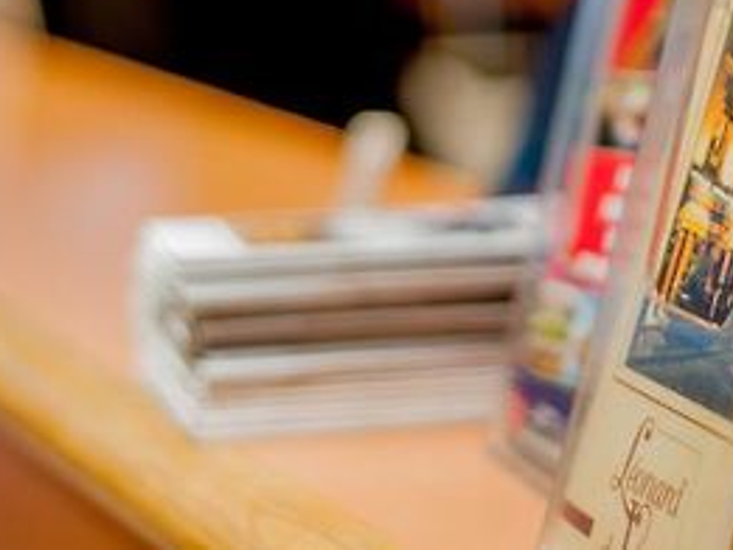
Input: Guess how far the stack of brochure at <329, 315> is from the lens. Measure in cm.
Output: I'd estimate 111.6 cm.
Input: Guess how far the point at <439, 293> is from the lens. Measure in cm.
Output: I'd estimate 113.0 cm.
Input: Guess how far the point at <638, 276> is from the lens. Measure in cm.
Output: I'd estimate 91.4 cm.
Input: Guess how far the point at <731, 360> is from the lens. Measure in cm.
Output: I'd estimate 86.3 cm.
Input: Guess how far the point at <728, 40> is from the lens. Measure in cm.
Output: I'd estimate 89.8 cm.
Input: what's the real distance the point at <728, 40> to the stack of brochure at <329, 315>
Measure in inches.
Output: That's roughly 10.2 in.
